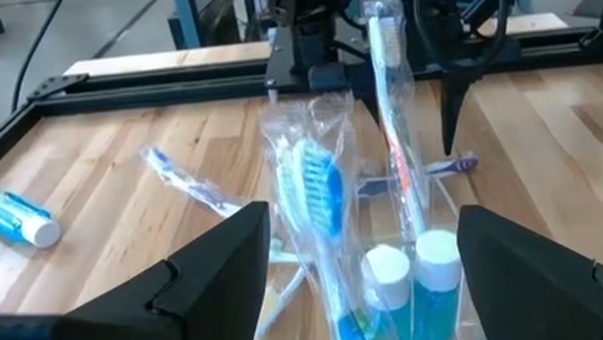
Range to the spot at (552, 27) in cm? Just the number.
60.7
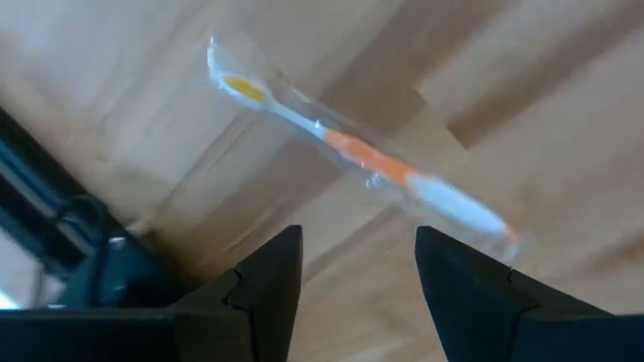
Range to the spot at (107, 42) in cm? Just the number.
20.0
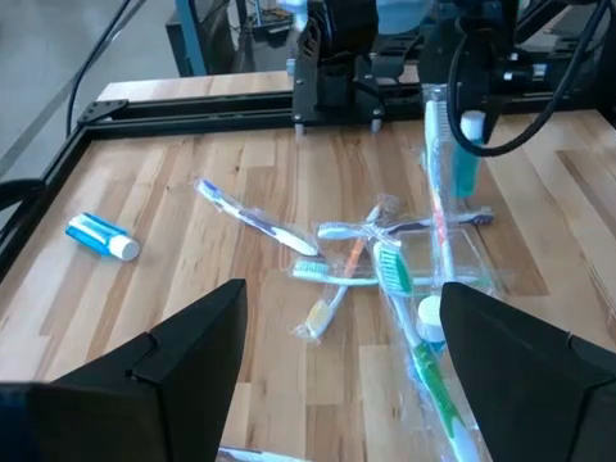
Range to the spot at (280, 403) in cm? Just the number.
32.0
